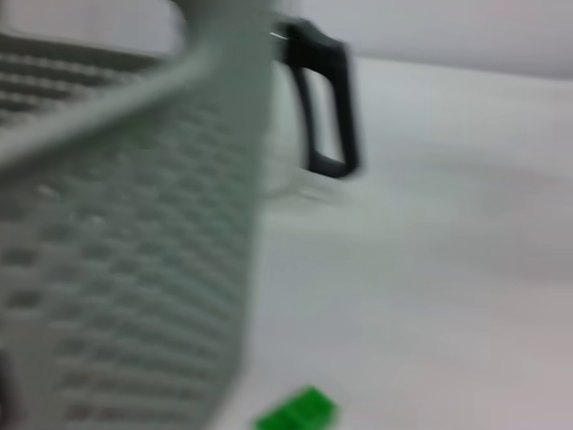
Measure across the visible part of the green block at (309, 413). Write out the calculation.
Actual size ≈ 2.8 cm
Edge pixels: (267, 413), (335, 413)
Apparent size = 335 - 267 = 68 px
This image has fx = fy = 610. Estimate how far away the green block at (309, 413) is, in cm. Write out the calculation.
Depth = focal length * actual size / apparent size = 610 * 2.8 / 68 = 25.1 cm
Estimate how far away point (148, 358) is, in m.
0.177
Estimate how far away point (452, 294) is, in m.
0.335
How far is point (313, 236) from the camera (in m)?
0.391
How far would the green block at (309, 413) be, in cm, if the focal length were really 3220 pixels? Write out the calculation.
Depth = focal length * actual size / apparent size = 3220 * 2.8 / 68 = 132.6 cm
